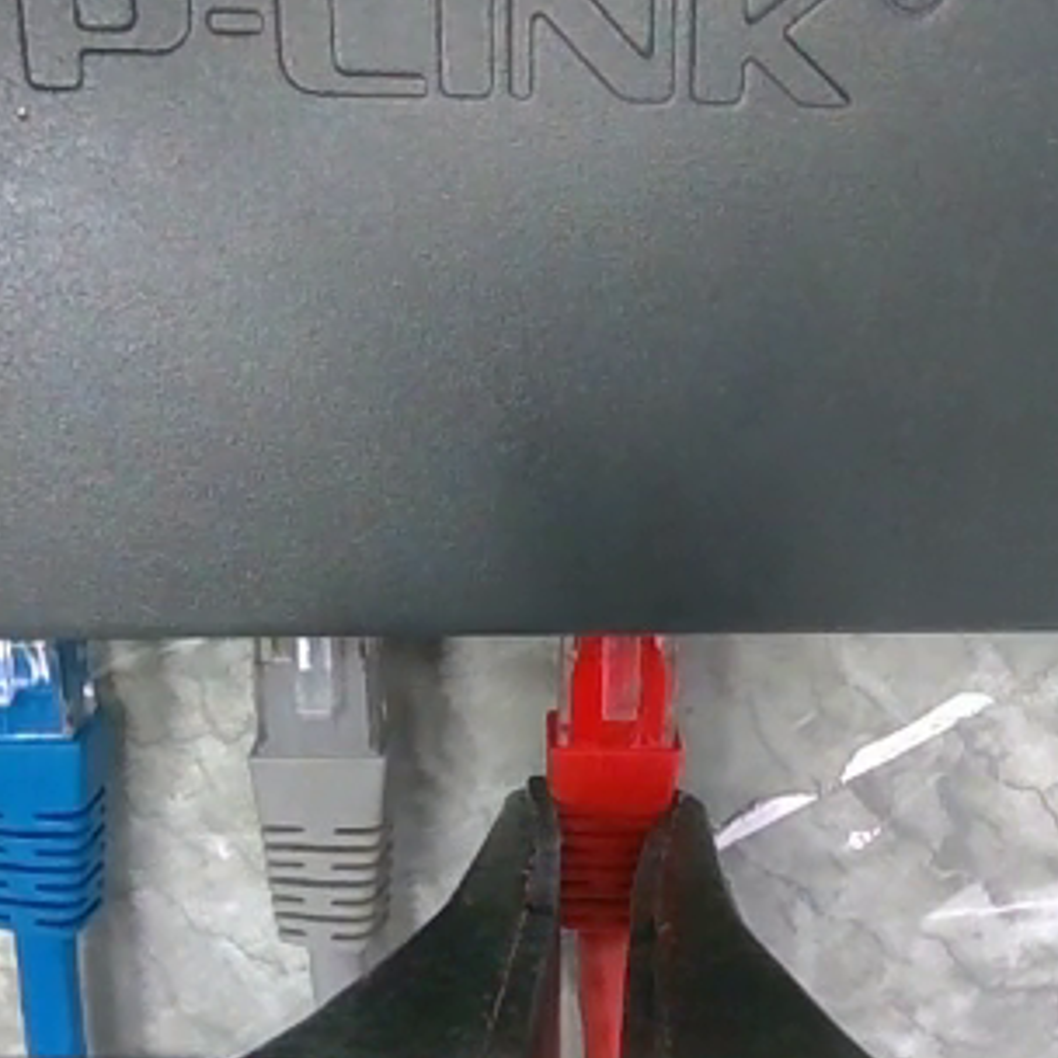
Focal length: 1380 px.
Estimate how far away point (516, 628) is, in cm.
12.1
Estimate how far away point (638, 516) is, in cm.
11.8
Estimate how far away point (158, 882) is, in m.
0.152
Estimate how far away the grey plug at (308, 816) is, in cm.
13.2
